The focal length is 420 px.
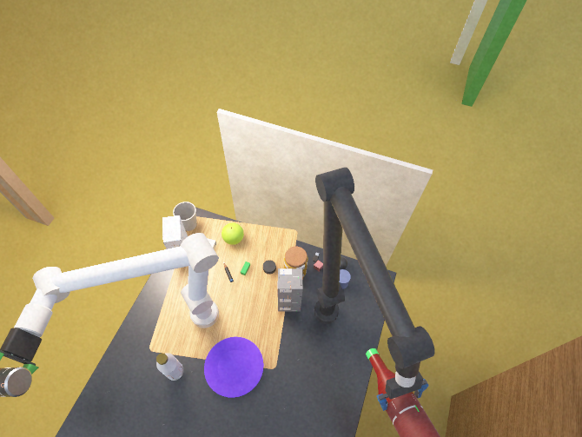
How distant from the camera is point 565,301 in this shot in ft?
7.28

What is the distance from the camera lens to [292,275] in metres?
1.27

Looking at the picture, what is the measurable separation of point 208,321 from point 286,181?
0.74 meters

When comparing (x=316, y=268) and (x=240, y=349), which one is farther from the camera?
(x=316, y=268)

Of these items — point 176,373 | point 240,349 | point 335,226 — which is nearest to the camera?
point 335,226

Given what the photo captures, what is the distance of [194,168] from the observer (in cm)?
265.7

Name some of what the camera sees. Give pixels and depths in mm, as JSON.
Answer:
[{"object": "can", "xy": [3, 382], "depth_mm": 959}, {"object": "bottle", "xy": [413, 426], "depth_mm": 862}, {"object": "box", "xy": [173, 232], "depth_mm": 1401}, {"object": "plate", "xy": [234, 367], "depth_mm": 1318}]

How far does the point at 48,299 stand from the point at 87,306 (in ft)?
3.75

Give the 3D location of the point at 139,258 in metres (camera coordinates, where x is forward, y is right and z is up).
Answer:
(1.095, -0.398, -0.105)

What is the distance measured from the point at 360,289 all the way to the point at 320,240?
2.357 ft

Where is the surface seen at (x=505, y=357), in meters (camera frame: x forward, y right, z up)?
(2.056, 1.079, -0.701)

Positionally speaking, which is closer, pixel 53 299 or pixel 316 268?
pixel 53 299

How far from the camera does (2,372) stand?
0.98 metres

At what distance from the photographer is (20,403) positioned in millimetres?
1912

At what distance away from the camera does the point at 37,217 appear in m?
2.35

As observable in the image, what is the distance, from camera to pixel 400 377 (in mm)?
860

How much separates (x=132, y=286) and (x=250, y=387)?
1203 millimetres

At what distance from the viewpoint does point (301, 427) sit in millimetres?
1232
